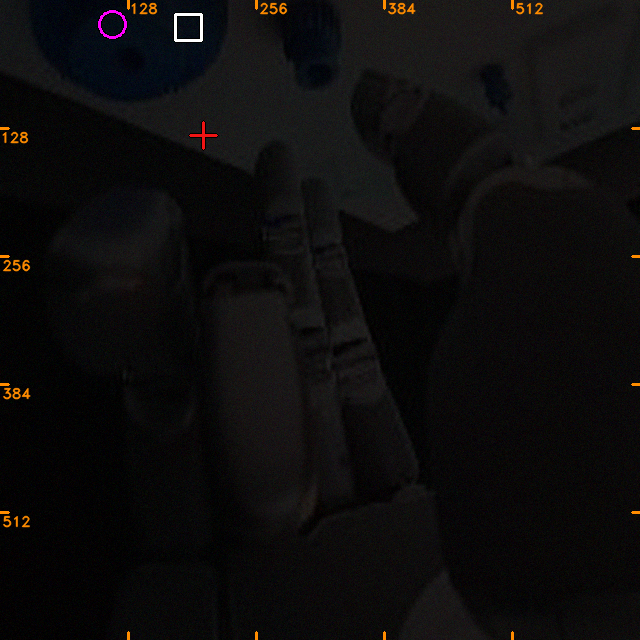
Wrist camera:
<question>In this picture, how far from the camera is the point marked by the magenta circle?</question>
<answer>9.2 centimeters</answer>
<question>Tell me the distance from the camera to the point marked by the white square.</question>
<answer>10.5 centimeters</answer>
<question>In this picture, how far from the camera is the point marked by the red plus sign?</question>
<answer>17.9 centimeters</answer>
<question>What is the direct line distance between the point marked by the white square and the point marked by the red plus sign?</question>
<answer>7.6 centimeters</answer>
